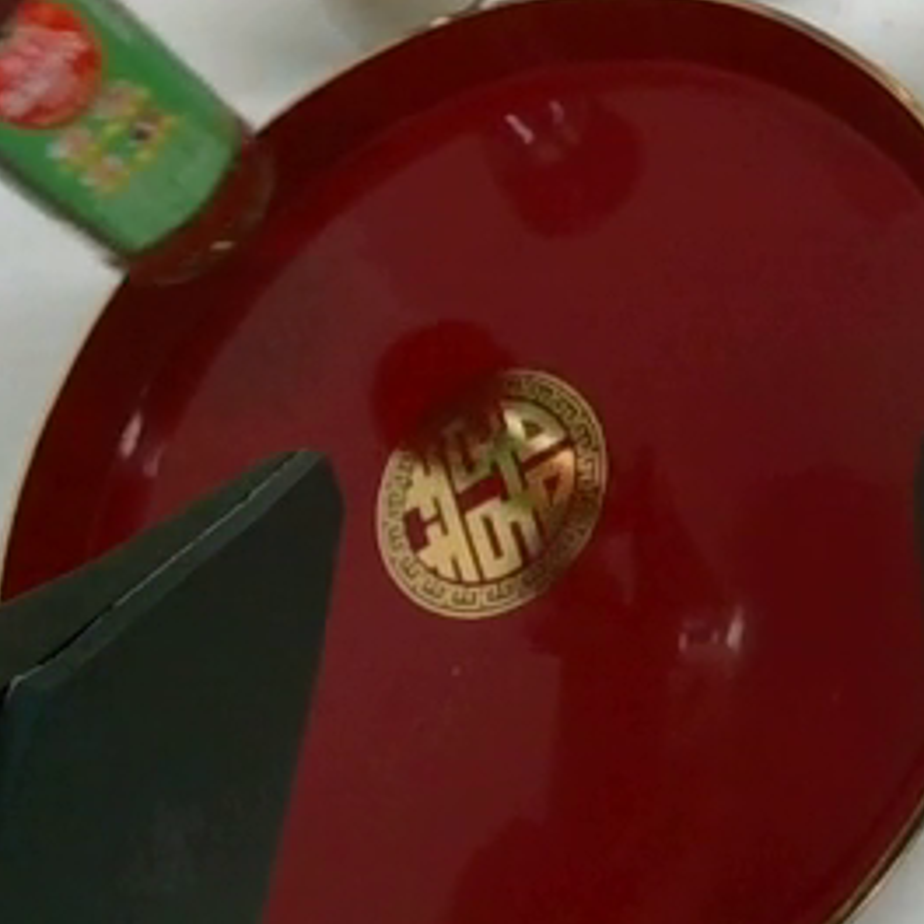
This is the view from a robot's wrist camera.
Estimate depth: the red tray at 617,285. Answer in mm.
It's roughly 388 mm from the lens.
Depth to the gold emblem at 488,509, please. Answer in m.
The gold emblem at 488,509 sits about 0.371 m away.
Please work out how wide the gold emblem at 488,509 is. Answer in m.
Just about 0.069 m.
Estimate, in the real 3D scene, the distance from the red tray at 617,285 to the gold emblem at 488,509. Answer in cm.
Just about 7.1 cm.
